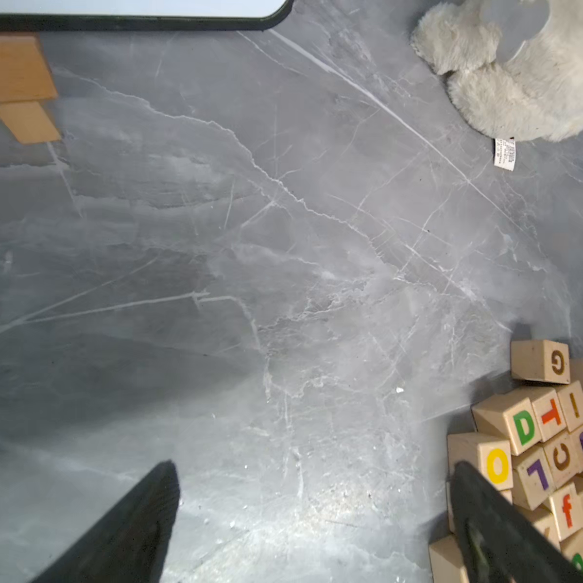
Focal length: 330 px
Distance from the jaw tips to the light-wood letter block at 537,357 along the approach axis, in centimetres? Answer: Around 14.6 centimetres forward.
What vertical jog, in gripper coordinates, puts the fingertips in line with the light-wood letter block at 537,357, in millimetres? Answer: It's 71 millimetres down in the gripper's frame.
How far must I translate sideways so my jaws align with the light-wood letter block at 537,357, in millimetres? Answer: About 173 millimetres to the right.
